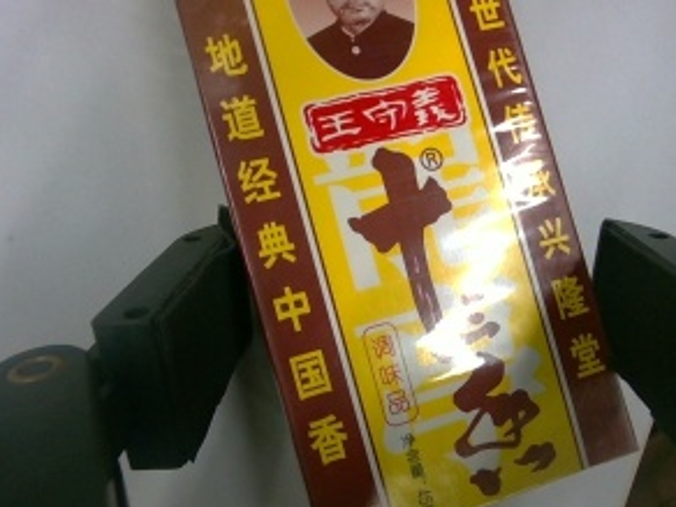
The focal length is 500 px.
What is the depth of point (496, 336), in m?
0.087
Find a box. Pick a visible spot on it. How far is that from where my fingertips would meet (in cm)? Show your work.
Where the fingertips would meet: pixel (411, 256), depth ≈ 10.8 cm
Box: pixel (424, 288), depth ≈ 8.5 cm
Ahead = object depth - fingertip depth = 8.5 - 10.8 = -2.3 cm
Right of the fingertips ≈ 0.1 cm
Down from the fingertips ≈ 0.6 cm
Straight-line distance = sqrt(ahead^2 + right^2 + down^2) = sqrt((-2.3)^2 + 0.1^2 + 0.6^2) = 2.4 cm
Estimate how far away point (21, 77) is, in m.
0.099
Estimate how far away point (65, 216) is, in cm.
9.9
